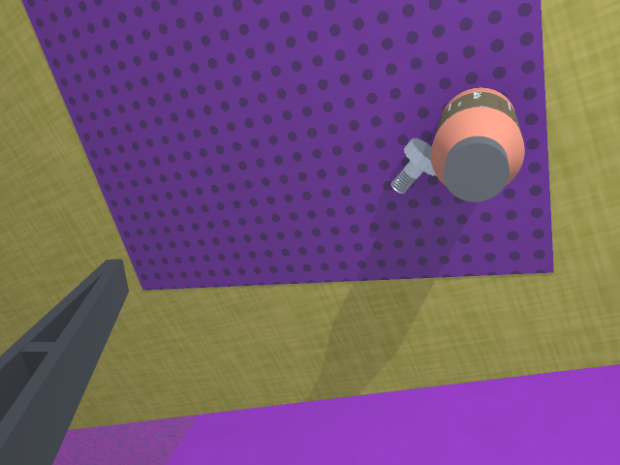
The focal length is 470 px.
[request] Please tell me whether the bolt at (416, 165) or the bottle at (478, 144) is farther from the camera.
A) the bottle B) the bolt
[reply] B)
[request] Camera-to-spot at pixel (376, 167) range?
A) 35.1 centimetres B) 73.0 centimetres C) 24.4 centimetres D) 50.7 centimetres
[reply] A)
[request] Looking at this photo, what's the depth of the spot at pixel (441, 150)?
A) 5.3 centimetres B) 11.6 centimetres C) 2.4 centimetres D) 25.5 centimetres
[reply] D)
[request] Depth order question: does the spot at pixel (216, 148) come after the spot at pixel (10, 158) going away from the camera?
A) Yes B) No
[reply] B)
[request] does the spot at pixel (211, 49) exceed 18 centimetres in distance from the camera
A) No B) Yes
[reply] B)
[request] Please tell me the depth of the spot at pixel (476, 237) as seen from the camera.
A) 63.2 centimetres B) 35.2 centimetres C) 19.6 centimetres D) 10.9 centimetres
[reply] B)
